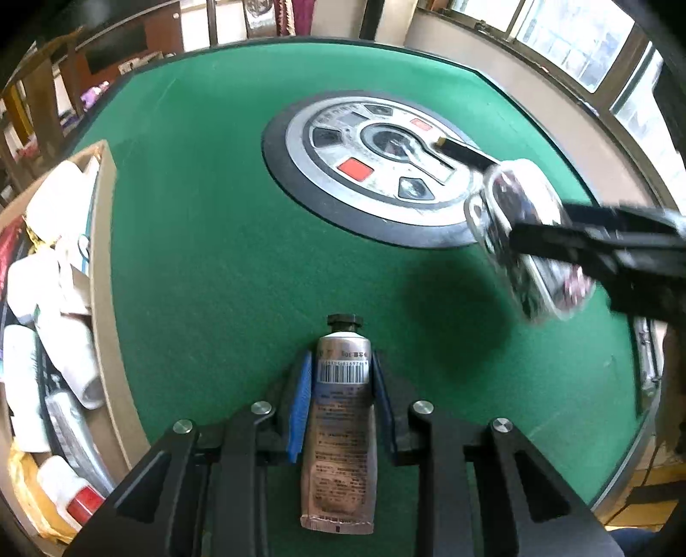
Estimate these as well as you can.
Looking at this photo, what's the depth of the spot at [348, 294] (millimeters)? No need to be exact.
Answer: Approximately 149mm
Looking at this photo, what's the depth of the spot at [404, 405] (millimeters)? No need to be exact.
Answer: Approximately 81mm
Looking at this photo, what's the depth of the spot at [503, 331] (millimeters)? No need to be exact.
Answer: Approximately 155mm
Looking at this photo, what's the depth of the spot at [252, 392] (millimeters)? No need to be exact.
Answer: Approximately 121mm
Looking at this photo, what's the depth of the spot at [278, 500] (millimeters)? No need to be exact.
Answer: Approximately 99mm
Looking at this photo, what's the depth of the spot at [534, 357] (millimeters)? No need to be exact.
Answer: Approximately 151mm
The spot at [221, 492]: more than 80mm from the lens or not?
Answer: Nope
